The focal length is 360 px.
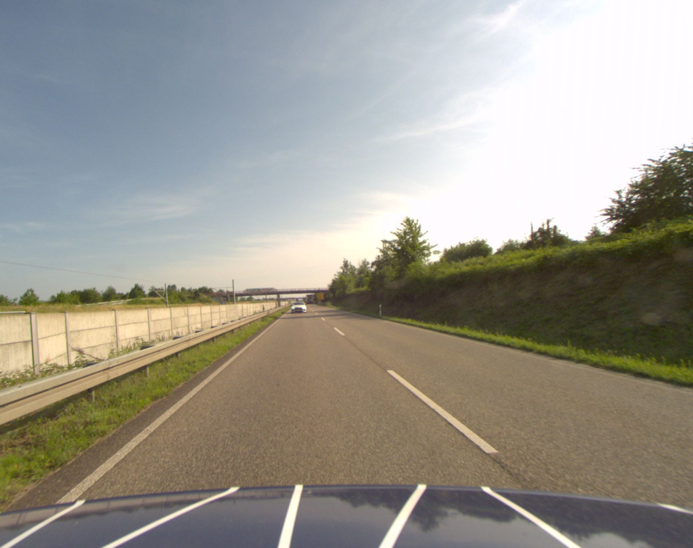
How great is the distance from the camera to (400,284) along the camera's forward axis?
126 feet

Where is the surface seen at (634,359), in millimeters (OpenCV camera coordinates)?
(6811, 2106, 9647)

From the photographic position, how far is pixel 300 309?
4380cm

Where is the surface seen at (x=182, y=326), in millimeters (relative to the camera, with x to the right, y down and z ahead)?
(-16322, 5159, 33700)

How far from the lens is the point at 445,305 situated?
25.4m

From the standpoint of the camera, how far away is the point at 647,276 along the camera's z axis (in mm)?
13175

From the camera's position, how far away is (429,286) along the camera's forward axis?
30.2 meters

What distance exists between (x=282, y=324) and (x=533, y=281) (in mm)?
14593

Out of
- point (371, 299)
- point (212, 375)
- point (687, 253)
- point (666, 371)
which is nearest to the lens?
point (212, 375)

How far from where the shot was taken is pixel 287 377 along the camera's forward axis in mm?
7609

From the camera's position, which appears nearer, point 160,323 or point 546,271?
point 546,271

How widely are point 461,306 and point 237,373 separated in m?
17.5

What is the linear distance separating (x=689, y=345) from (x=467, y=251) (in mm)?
49462

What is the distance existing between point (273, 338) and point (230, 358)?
17.7 feet

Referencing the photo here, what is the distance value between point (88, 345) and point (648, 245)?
25.4 meters

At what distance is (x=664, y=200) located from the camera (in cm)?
3353

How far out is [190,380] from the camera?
7.24m

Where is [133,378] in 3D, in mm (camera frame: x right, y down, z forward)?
(-3732, 1806, 5762)

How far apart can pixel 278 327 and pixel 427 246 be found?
22.2 m

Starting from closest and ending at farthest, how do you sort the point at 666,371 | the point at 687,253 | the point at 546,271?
the point at 666,371 → the point at 687,253 → the point at 546,271

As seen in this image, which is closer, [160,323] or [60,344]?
[60,344]

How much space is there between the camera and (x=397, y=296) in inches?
1517
